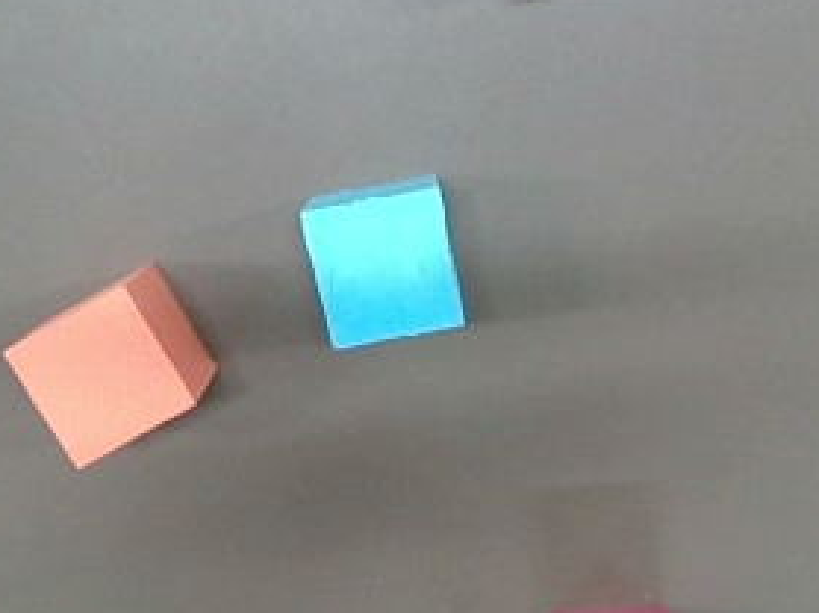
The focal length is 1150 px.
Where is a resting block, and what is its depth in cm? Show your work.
Pixel: (116, 366)
Edge pixels: (40, 411), (190, 323)
Apparent span = sqrt((190 - 40)**2 + (411 - 323)**2) = 174 px
Physical span ~ 7.6 cm
Distance from the camera = focal length * physical span / apparent span = 1150 * 7.6 / 174 = 50.2 cm
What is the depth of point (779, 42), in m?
0.54
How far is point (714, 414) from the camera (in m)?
0.56
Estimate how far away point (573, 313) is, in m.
0.55
